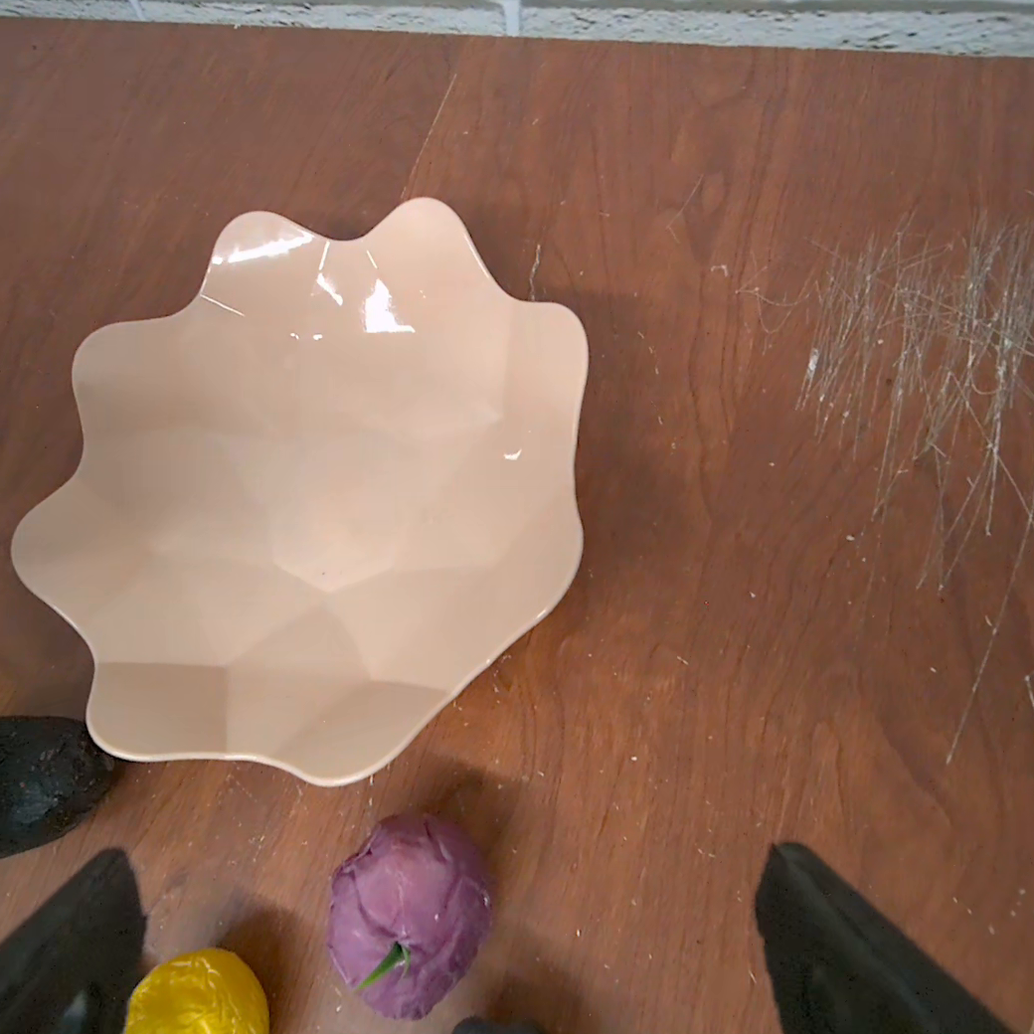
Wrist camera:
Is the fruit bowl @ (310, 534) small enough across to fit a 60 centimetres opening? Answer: yes
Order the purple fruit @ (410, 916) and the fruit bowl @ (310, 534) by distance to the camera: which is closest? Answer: purple fruit
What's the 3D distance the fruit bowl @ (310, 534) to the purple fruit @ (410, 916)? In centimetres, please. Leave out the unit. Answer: 17.0
